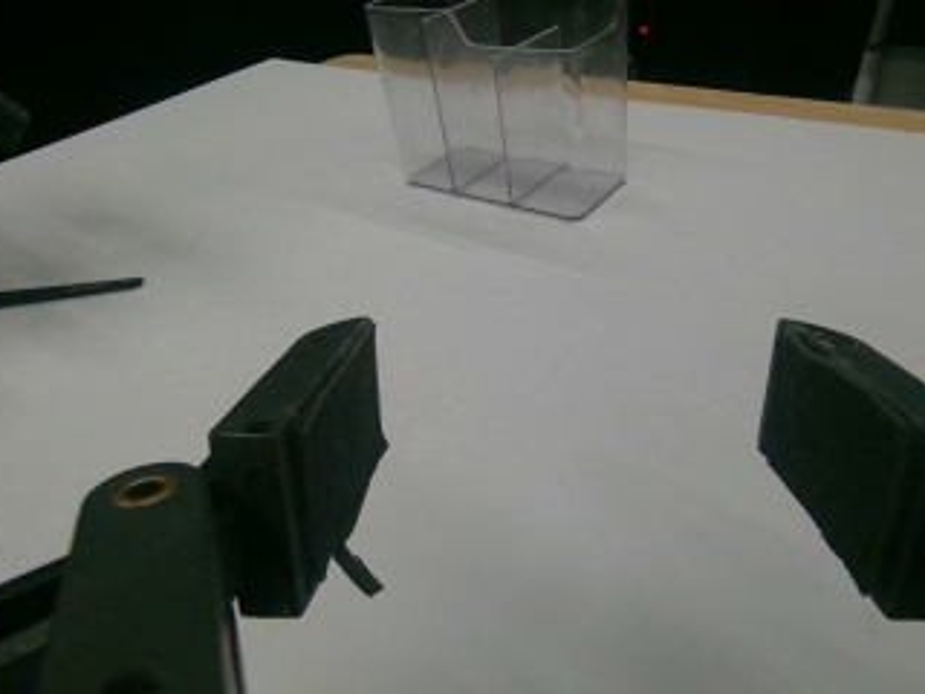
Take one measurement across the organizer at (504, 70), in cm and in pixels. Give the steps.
Actual size ≈ 13.2 cm
Edges: (391, 109), (625, 109)
Size in pixels = 625 - 391 = 234 px
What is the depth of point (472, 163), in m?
0.35
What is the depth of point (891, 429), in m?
0.07
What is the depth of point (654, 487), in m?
0.20
